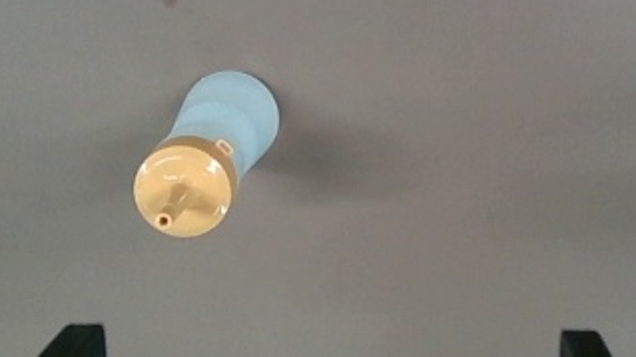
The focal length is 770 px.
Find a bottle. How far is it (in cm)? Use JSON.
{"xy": [222, 132], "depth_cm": 45.3}
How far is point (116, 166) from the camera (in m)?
0.58
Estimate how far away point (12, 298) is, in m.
0.61
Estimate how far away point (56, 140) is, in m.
0.58
